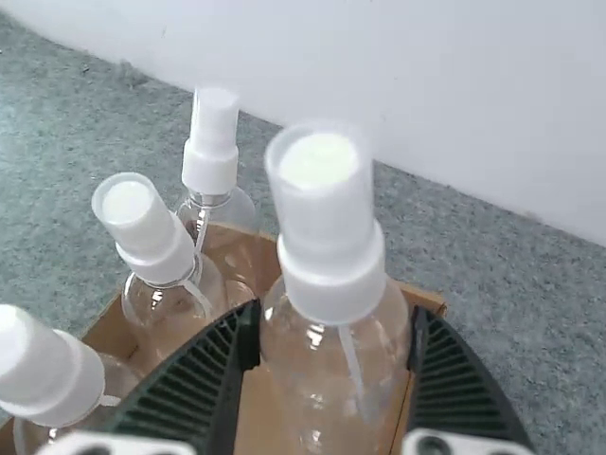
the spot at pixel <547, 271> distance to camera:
32.5 cm
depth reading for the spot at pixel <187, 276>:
15.8 cm
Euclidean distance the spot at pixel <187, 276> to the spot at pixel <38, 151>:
28.9 cm
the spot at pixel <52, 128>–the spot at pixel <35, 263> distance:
15.9 cm
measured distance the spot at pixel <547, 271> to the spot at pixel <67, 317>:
33.5 cm
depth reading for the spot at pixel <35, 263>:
28.5 cm
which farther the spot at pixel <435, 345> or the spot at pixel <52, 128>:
the spot at pixel <52, 128>
